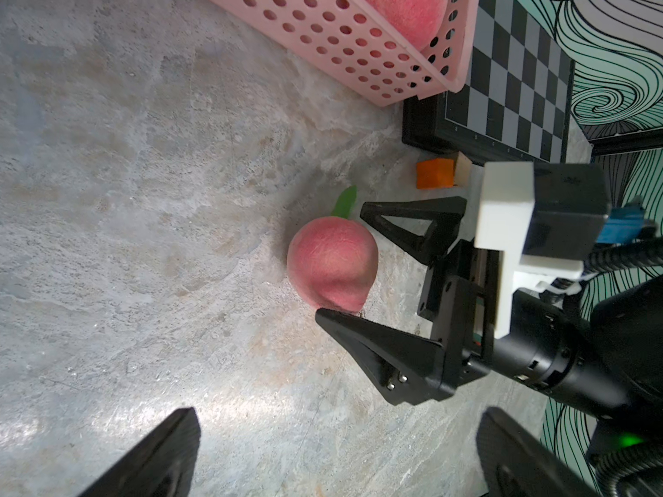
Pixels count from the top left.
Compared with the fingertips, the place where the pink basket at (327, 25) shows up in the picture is higher.
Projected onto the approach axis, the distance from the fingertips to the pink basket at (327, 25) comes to 19.4 cm.
